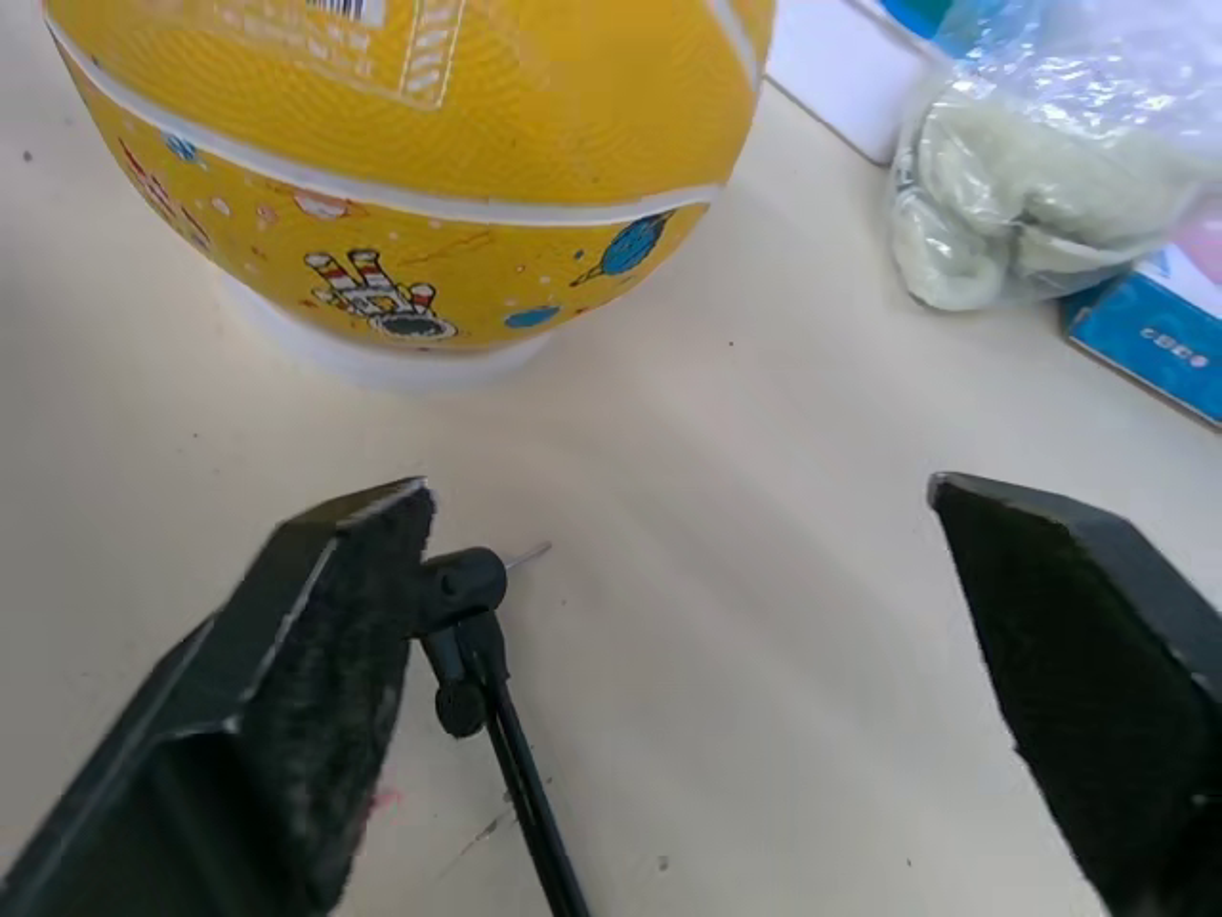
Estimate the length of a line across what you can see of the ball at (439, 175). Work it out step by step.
Real span ≈ 12.2 cm
Opposite edges: (128, 175), (728, 175)
Apparent span = 728 − 128 = 600 px
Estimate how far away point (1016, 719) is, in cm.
8.1
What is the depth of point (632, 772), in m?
0.17
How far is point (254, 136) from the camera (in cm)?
11.8
